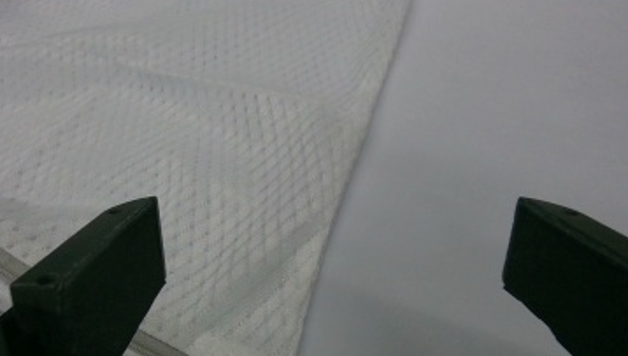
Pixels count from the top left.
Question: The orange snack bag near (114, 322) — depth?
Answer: I don't see an orange snack bag.

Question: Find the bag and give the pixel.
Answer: (146, 109)

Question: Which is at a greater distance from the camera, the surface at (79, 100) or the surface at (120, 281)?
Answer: That's the surface at (79, 100).

